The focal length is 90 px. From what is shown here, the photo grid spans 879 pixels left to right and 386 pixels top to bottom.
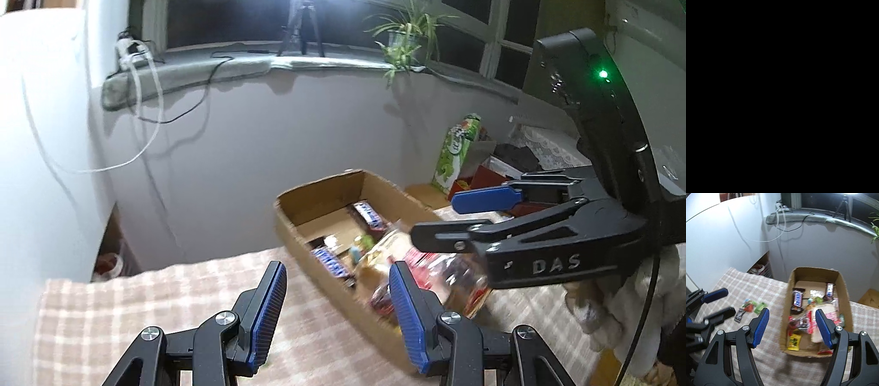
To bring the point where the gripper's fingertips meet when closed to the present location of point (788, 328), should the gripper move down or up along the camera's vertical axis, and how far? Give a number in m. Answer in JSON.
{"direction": "down", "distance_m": 0.068}

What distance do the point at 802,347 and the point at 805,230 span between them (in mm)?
593

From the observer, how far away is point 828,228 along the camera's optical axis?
39.1cm

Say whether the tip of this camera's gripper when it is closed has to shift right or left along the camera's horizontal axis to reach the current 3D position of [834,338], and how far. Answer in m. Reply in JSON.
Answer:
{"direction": "right", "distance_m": 0.030}

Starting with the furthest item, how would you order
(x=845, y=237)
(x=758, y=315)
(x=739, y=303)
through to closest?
(x=845, y=237) → (x=739, y=303) → (x=758, y=315)

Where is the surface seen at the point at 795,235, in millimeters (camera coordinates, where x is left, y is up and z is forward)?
(-80, 360, 532)

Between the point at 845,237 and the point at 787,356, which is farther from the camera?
the point at 845,237

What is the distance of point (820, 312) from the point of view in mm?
101

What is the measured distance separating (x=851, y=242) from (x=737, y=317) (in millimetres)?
672

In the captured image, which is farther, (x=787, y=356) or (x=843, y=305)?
(x=843, y=305)

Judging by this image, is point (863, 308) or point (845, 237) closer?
point (863, 308)

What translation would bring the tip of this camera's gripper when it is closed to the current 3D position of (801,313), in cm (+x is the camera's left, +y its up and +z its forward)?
(-4.0, -3.8, 12.4)

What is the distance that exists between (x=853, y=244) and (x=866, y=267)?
8.00 inches

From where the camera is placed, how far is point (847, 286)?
0.627 metres

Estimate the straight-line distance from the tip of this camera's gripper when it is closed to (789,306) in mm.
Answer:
121

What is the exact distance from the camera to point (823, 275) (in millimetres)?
289

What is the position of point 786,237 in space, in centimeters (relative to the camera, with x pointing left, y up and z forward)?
(-2.2, 36.7, 57.5)

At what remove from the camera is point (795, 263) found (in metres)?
0.725

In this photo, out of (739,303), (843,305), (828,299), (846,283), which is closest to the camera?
(843,305)

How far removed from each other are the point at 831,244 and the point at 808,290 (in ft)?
1.264

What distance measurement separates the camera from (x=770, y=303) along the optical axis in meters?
0.294

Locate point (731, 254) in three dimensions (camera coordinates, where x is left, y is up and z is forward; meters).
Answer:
(0.298, 0.199, 0.440)

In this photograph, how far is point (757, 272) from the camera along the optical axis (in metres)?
0.765

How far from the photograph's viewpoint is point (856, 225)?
28.1cm

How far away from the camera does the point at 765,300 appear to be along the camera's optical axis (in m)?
0.301

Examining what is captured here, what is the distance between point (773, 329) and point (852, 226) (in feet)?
1.990

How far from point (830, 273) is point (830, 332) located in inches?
10.09
